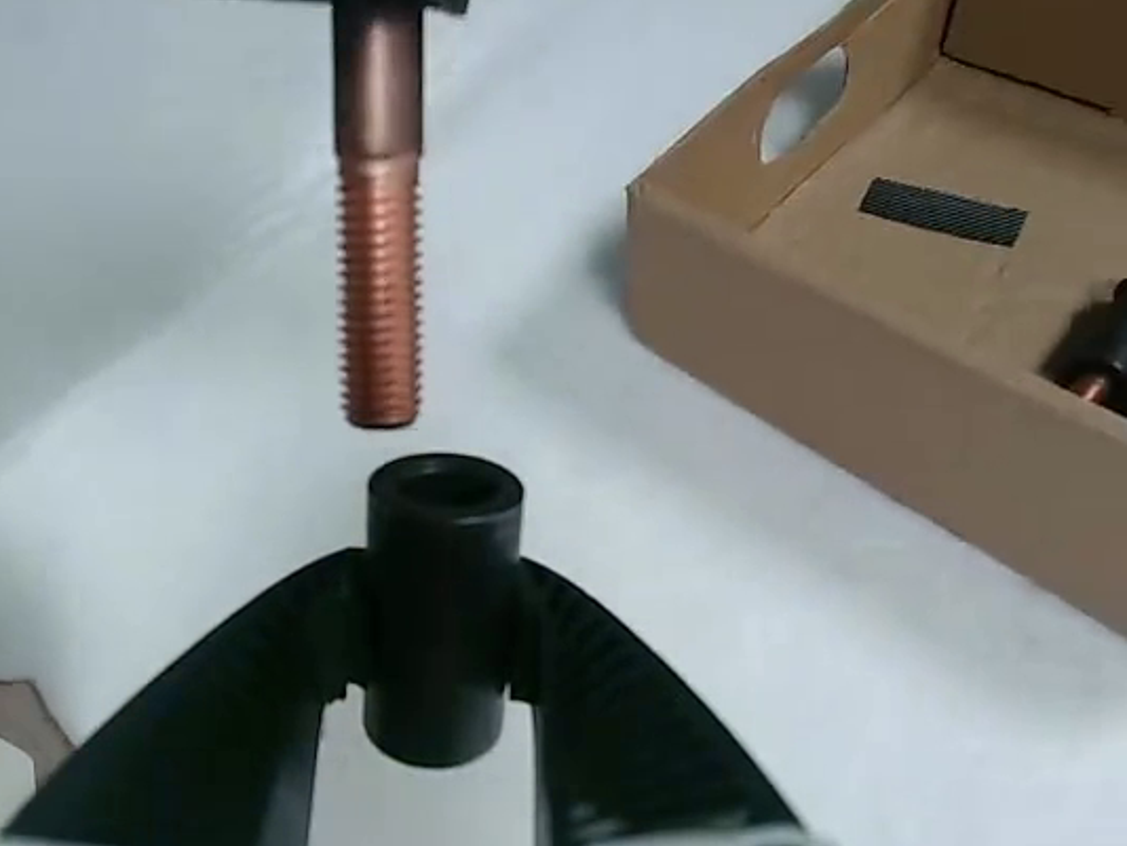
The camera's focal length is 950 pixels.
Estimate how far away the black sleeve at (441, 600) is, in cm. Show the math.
Physical size: about 4.5 cm
Endpoints: (429, 766), (453, 455)
Apparent size = sqrt((453 - 429)^2 + (766 - 455)^2) = 312 px
Distance = focal length * physical size / apparent size = 950 * 4.5 / 312 = 13.7 cm
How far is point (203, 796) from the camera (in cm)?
8.8
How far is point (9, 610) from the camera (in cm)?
29.8
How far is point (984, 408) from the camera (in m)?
0.228
